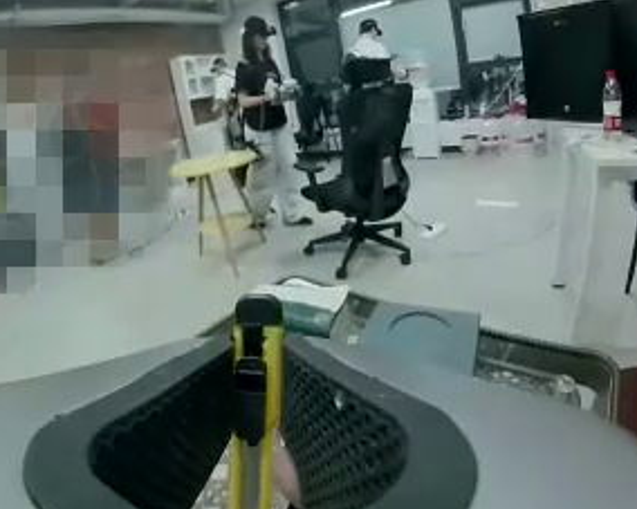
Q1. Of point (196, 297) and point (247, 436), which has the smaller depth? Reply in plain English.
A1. Point (247, 436), it seems.

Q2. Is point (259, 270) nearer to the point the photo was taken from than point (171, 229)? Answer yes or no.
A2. yes

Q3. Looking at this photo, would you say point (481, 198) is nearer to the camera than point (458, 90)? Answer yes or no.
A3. yes

